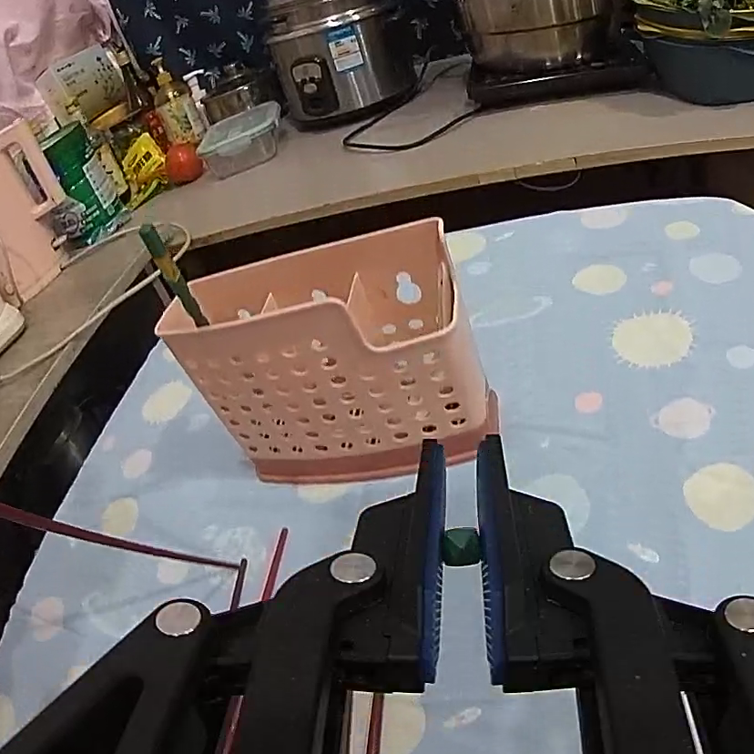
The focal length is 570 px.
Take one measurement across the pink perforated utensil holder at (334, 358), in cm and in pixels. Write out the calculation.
Physical span ≈ 15.8 cm
Edges: (297, 252), (355, 480)
Apparent span = √((355 - 297)² + (480 - 252)²) = 235 px
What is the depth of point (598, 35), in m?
0.76
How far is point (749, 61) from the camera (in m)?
0.61
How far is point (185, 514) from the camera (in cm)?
38.2
